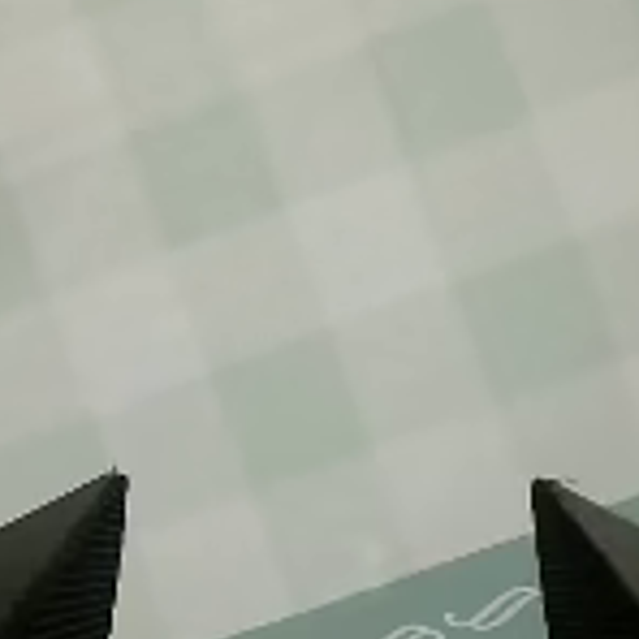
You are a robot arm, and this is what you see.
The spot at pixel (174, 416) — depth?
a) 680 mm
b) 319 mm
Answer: b
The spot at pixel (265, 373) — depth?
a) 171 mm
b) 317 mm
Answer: b
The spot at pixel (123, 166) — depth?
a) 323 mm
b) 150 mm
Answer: a
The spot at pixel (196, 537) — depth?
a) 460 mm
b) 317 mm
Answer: b
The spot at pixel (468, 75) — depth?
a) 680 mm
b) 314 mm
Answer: b
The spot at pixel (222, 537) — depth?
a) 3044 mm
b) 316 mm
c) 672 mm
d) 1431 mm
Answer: b
